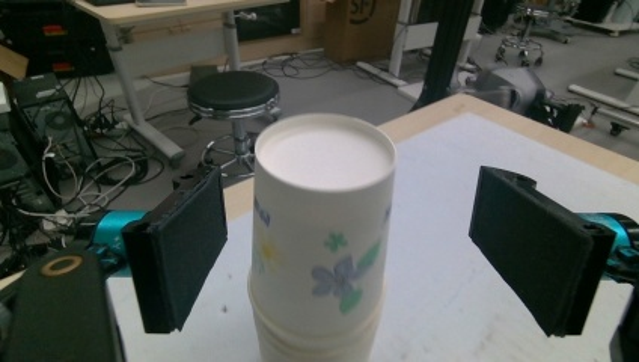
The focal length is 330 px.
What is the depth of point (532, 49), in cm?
290.3
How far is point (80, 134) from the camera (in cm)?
130.1
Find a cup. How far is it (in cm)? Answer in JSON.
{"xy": [324, 154], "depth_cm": 12.0}
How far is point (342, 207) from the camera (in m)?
0.107
